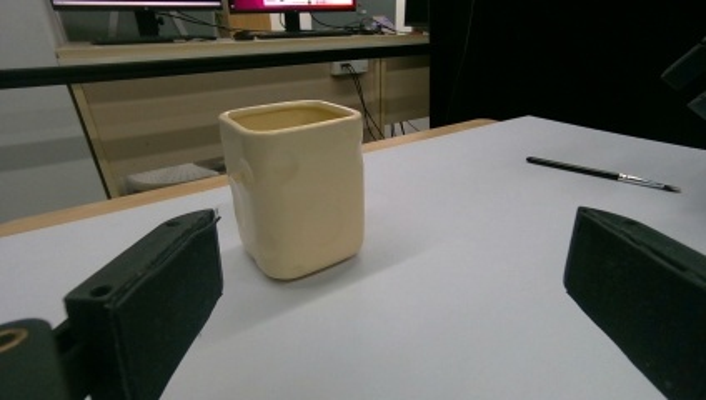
Measured from the camera, the closer of the spot at pixel <457, 65> and the spot at pixel <333, 214> is the spot at pixel <333, 214>.
The distance of the spot at pixel <457, 65> from the spot at pixel <333, 214> is about 143.2 centimeters.
Of the spot at pixel <285, 225> and the spot at pixel <32, 197>, the one farther from the camera is the spot at pixel <32, 197>.
How much farther the spot at pixel <85, 25> is than the spot at pixel <112, 190> from the camera: 38.4 centimeters.
The camera is separated from the spot at pixel <20, 27> by 98.5 centimeters.
